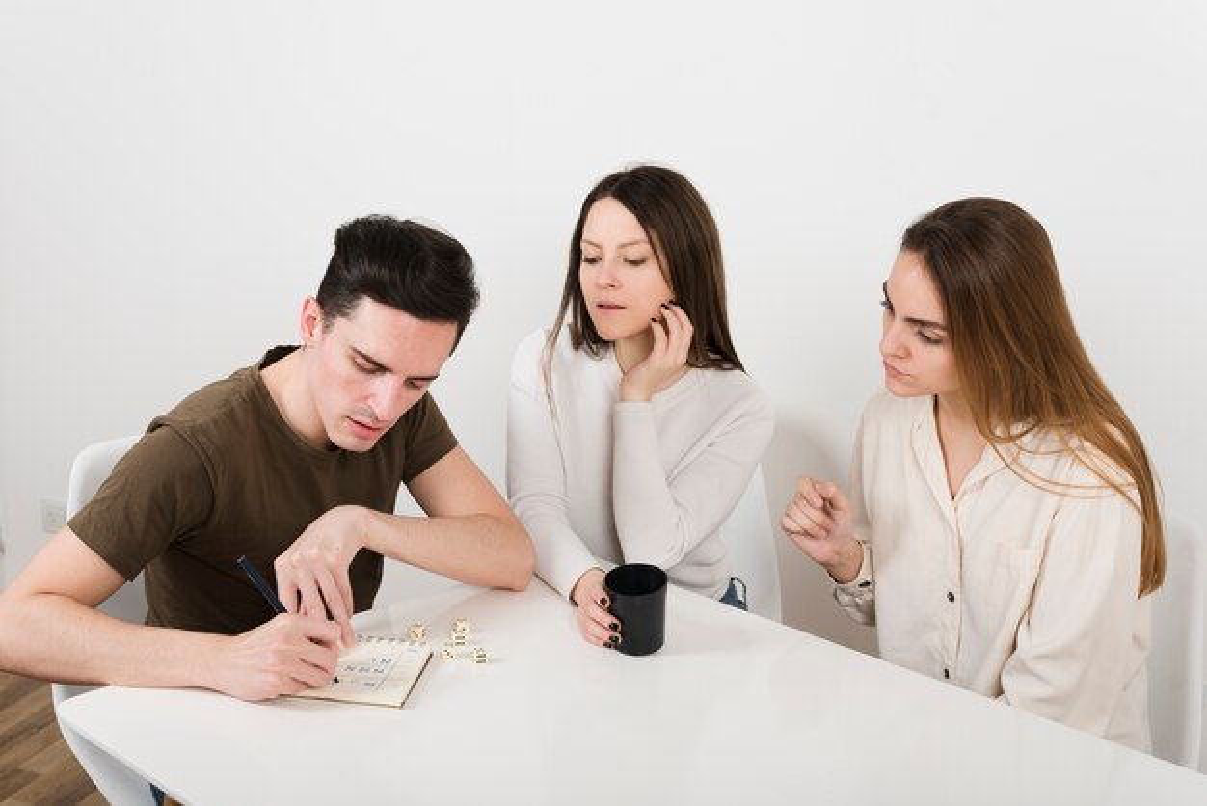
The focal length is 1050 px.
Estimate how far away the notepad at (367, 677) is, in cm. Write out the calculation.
Endpoints: (300, 697), (433, 651)
True size ~ 16.2 cm
Size in the image = sqrt((433 - 300)**2 + (697 - 651)**2) = 141 px
Depth = focal length * true size / size in the image = 1050 * 16.2 / 141 = 120.6 cm
